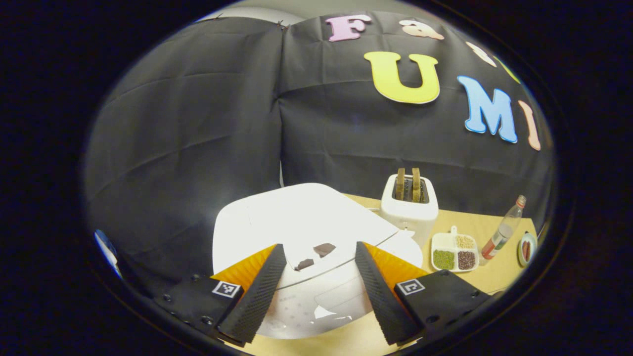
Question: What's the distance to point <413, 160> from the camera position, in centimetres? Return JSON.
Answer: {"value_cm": 59.7}

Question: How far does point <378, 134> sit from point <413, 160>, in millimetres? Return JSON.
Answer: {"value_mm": 204}

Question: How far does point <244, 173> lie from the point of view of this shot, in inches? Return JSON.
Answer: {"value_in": 31.5}

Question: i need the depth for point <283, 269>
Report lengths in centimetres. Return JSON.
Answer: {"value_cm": 13.0}

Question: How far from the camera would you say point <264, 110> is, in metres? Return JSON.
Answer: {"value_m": 0.795}

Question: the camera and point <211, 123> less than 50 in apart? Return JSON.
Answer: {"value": true}

